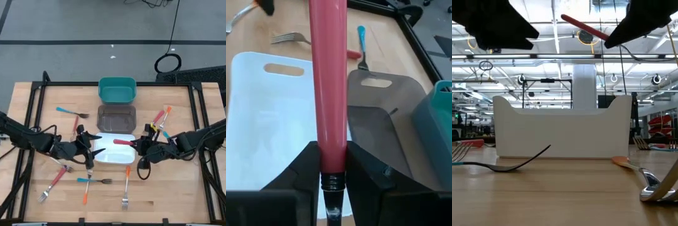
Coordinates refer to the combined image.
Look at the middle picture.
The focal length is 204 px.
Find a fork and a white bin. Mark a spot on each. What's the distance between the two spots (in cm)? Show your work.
Fork: at (329, 82), depth ≈ 9.0 cm
White bin: at (268, 126), depth ≈ 29.4 cm
Offset across the image ≈ 7.6 cm
Depth offset = 29.4 − 9.0 = 20.4 cm
Straight-line distance = √(offset across the image² + depth offset²) = √(7.6² + 20.4²) = 21.8 cm
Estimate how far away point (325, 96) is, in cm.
9.1
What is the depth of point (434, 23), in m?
2.807
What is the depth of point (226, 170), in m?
0.197
